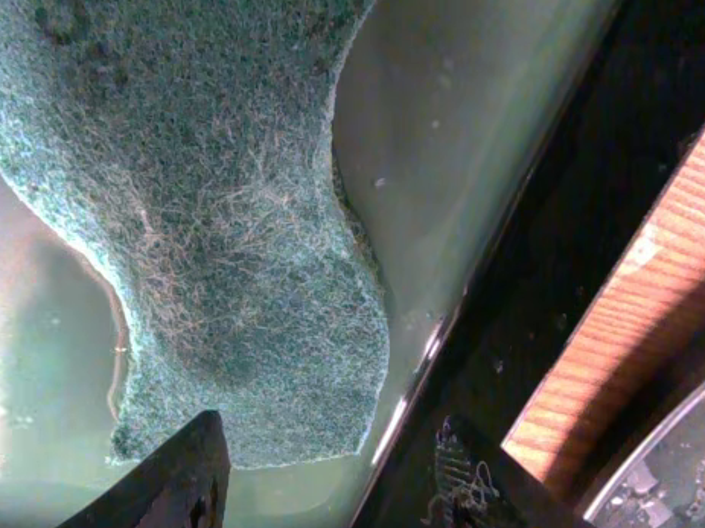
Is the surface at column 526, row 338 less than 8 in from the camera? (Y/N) Y
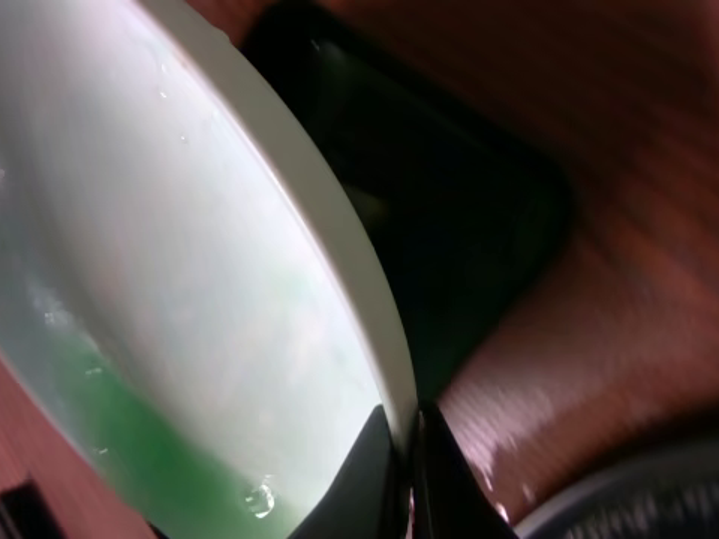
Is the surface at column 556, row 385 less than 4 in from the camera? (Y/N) N
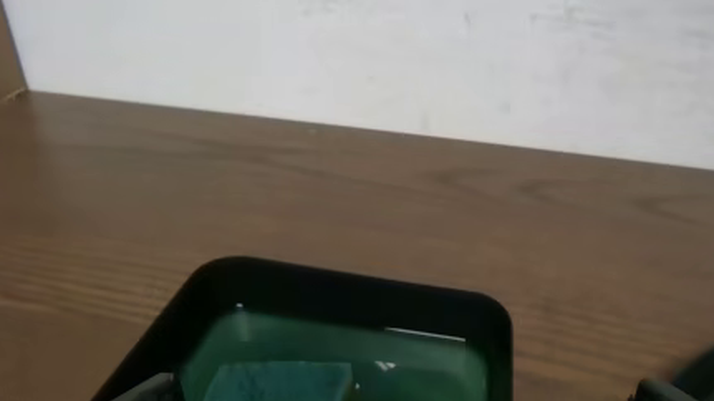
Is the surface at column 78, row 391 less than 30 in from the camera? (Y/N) Y
